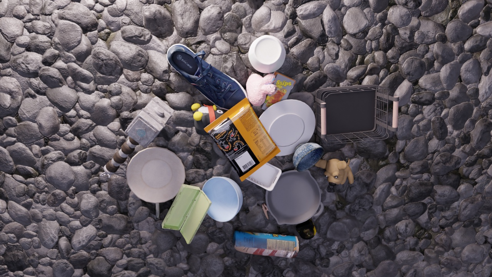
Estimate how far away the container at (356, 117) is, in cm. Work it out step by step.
Edges: (314, 112), (398, 112)
True span ≈ 26.6 cm
Apparent span = 398 - 314 = 84 px
Focal length ≈ 350 px
Depth = focal length × true span / apparent span = 350 × 26.6 / 84 = 110.8 cm
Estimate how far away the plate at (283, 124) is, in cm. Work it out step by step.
Edges: (271, 105), (293, 152)
True span ≈ 16.8 cm
Apparent span = √((293 - 271)² + (152 - 105)²) = 52 px
Depth = focal length × true span / apparent span = 350 × 16.8 / 52 = 113.1 cm
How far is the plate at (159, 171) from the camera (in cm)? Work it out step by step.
Edges: (126, 175), (185, 175)
True span ≈ 19.6 cm
Apparent span = 185 - 126 = 59 px
Depth = focal length × true span / apparent span = 350 × 19.6 / 59 = 116.3 cm
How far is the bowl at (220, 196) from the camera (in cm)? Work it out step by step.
Edges: (221, 176), (221, 222)
True span ≈ 15.3 cm
Apparent span = 222 - 176 = 46 px
Depth = focal length × true span / apparent span = 350 × 15.3 / 46 = 116.4 cm
